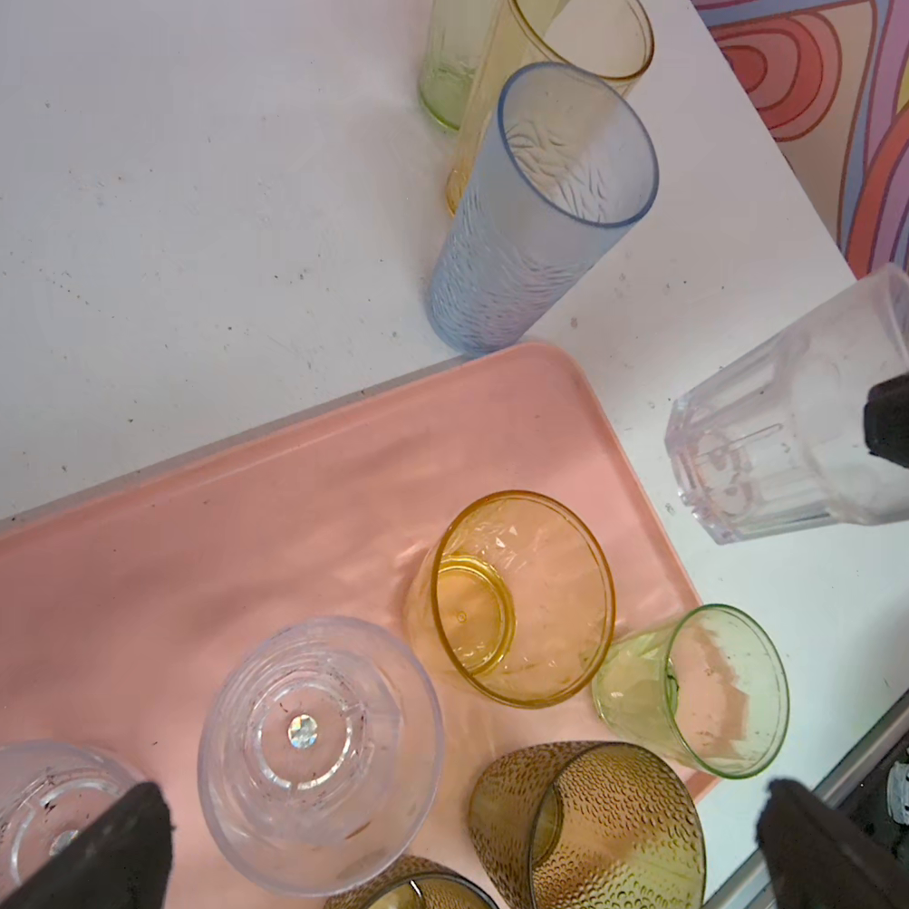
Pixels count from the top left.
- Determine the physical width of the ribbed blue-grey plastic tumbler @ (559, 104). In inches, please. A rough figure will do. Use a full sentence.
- Side to side, the width of the ribbed blue-grey plastic tumbler @ (559, 104) is about 3 in.
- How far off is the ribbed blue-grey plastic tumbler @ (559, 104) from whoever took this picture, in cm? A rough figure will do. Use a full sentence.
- The camera sees the ribbed blue-grey plastic tumbler @ (559, 104) at a depth of 29 cm.
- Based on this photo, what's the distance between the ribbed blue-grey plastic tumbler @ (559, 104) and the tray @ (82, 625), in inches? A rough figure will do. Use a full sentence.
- Between the ribbed blue-grey plastic tumbler @ (559, 104) and the tray @ (82, 625), the distance is 12 in.
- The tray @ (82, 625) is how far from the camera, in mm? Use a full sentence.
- The depth of the tray @ (82, 625) is 269 mm.
